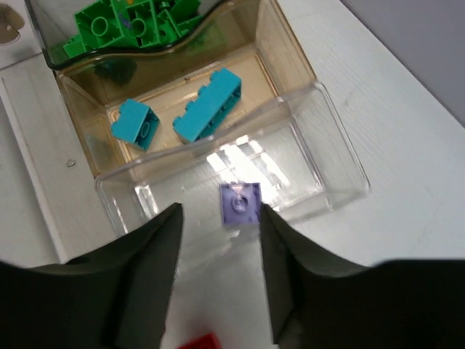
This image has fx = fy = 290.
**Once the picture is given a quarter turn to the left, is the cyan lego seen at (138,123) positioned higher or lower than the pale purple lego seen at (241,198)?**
lower

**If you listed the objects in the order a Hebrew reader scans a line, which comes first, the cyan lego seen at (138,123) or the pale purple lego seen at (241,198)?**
the pale purple lego

